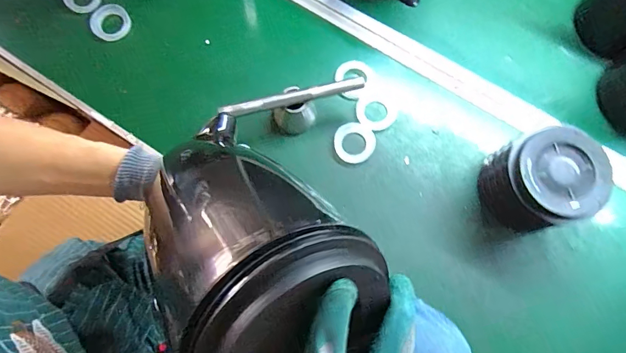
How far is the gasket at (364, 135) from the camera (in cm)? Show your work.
Endpoints: (333, 143), (376, 143)
Physical span ≈ 6.2 cm
Span in the image = 376 - 333 = 43 px
Focal length ≈ 400 px
Depth = focal length * physical span / span in the image = 400 * 6.2 / 43 = 57.7 cm
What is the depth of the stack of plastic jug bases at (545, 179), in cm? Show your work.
Endpoints: (476, 183), (613, 183)
Physical span ≈ 17.8 cm
Span in the image = 613 - 476 = 137 px
Depth = focal length * physical span / span in the image = 400 * 17.8 / 137 = 52.0 cm
